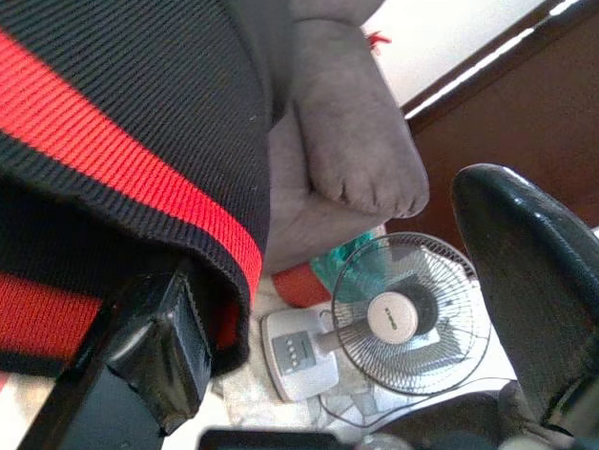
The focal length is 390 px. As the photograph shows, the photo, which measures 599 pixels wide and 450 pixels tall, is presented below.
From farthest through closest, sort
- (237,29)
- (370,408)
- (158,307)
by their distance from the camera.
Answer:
(370,408), (237,29), (158,307)

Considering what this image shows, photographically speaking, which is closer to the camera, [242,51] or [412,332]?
[242,51]

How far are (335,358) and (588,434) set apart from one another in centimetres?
109.7

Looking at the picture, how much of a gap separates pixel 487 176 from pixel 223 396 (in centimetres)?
89.3

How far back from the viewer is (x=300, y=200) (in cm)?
74.9

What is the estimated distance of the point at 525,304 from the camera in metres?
0.072

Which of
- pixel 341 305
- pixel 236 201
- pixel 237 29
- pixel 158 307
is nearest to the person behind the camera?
pixel 158 307

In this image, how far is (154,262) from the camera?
6.9 centimetres

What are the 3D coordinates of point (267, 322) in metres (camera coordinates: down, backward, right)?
(0.252, -1.010, -0.083)

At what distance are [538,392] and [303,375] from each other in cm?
99.9

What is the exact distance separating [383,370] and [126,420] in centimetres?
86.9

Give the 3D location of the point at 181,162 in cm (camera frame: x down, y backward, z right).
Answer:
(-1.3, -8.0, -2.5)

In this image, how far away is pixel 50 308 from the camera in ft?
0.295

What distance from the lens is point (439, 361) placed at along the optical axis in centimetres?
86.3

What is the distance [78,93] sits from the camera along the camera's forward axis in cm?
7.0

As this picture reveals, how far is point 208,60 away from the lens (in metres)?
0.093

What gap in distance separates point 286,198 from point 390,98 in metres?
0.384

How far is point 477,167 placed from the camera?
0.317 ft

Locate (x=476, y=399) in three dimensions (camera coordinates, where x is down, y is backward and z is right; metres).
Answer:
(0.366, -0.812, 0.372)

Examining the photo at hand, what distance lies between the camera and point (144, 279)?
0.068m

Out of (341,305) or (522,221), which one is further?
(341,305)

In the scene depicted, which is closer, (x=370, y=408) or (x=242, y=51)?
(x=242, y=51)

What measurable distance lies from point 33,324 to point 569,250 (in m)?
0.111
